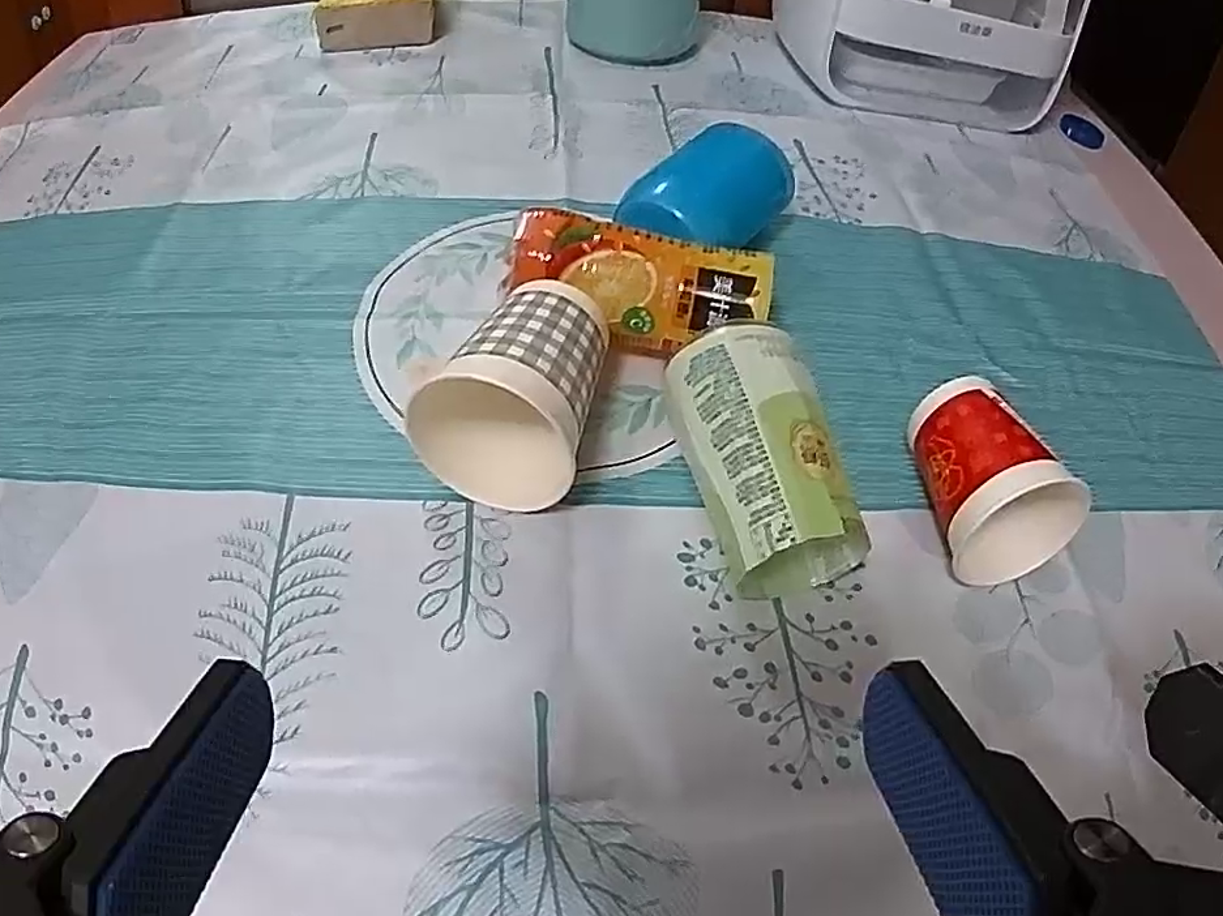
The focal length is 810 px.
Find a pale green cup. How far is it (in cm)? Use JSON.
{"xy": [761, 458], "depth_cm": 30.1}
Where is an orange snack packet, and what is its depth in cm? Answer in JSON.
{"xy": [644, 282], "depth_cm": 36.4}
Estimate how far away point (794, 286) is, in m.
0.451
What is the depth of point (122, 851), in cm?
6.6
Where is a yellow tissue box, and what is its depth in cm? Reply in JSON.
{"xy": [375, 1], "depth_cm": 59.5}
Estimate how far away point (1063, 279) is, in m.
0.484
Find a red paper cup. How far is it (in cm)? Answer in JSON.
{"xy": [996, 471], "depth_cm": 29.8}
